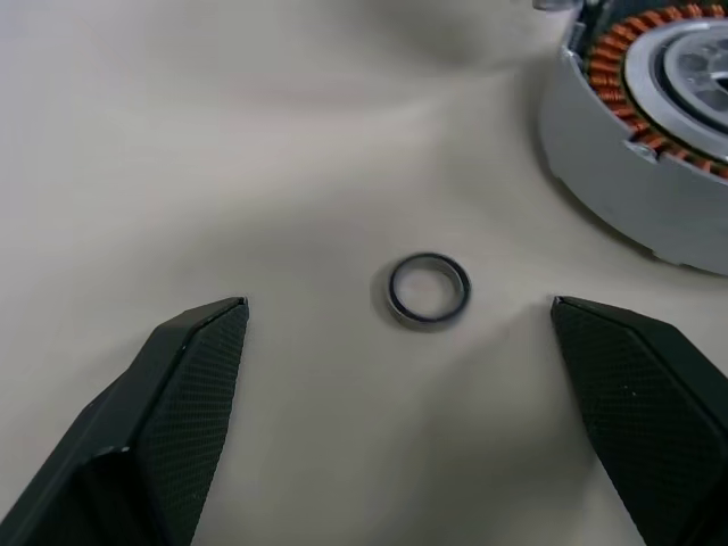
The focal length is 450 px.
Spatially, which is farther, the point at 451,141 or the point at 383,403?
the point at 451,141

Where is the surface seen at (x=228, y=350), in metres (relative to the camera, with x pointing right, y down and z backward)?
(-0.027, 0.015, -0.089)

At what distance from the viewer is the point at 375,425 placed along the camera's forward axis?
9.1 centimetres

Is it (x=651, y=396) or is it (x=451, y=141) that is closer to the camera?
(x=651, y=396)

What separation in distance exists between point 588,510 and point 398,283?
0.194ft

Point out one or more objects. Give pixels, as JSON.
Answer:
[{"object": "small loose washer ring", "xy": [429, 288]}]

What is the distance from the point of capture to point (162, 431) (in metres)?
0.060

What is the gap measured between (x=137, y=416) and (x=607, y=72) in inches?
5.17

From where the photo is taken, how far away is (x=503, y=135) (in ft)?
0.431

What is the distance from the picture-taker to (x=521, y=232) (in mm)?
115

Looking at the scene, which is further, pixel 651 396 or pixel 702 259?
pixel 702 259

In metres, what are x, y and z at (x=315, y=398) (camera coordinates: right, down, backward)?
(-0.010, 0.026, -0.094)

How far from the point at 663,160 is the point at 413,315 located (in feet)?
0.201

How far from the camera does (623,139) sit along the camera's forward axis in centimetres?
9.8

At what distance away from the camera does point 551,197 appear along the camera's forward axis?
121mm

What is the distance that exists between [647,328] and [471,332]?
36 millimetres

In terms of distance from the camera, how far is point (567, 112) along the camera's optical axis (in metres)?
0.111

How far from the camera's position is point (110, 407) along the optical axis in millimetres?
60
